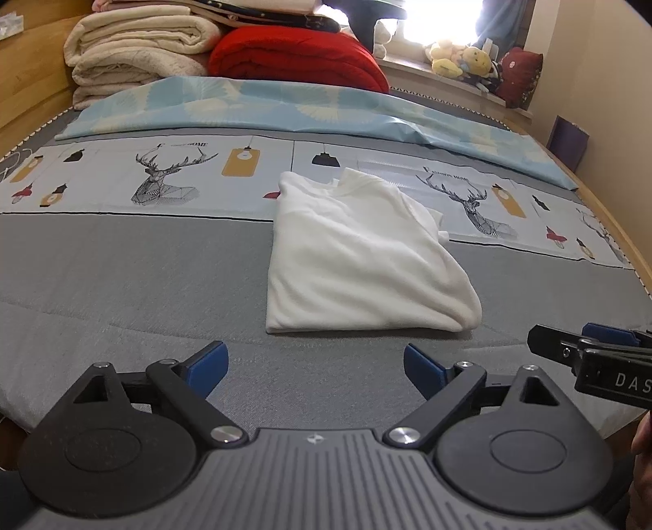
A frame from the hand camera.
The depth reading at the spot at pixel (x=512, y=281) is 42.3 cm.
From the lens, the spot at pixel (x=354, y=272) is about 33.7 cm away.
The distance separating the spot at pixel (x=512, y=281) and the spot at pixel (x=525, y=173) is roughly 64.6 cm.
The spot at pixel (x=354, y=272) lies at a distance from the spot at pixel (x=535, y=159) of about 106.4 cm.
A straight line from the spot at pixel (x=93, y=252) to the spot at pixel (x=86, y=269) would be 3.2 cm long.
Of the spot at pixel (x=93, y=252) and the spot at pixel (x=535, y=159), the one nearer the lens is the spot at pixel (x=93, y=252).
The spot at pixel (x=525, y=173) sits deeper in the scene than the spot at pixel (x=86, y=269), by 48.0 cm.
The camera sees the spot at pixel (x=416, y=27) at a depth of 158.7 cm.
